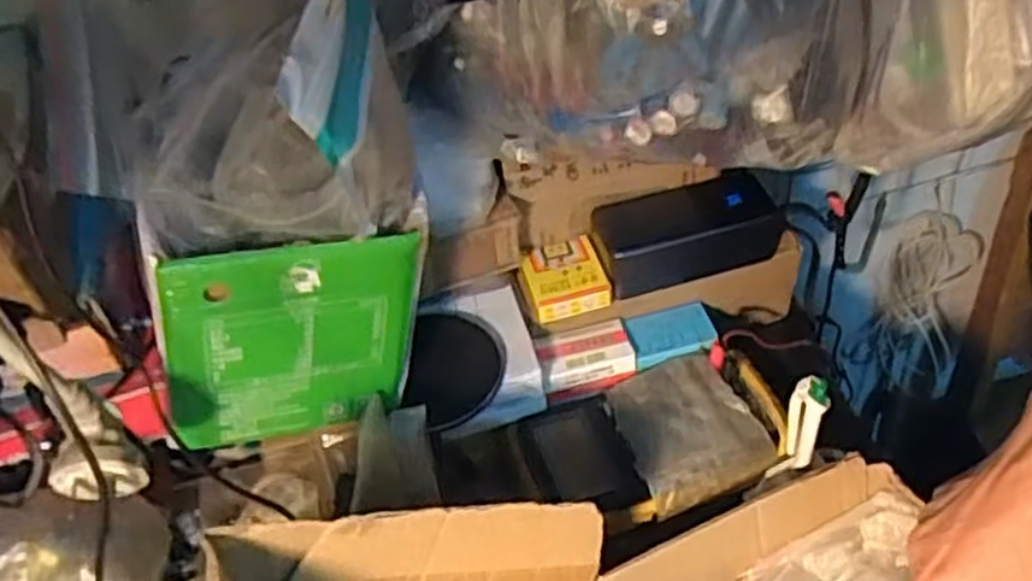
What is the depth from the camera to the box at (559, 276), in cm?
63.2
